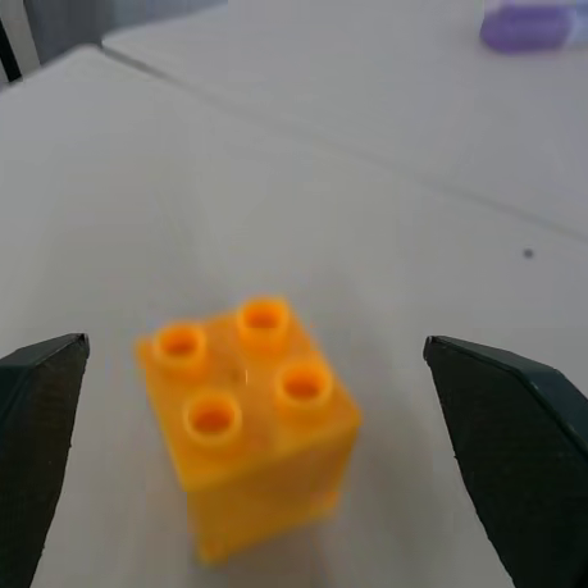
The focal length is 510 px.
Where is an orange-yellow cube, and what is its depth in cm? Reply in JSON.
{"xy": [247, 415], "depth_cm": 9.5}
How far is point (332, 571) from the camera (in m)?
0.106
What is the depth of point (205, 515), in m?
0.095
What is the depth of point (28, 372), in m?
0.073
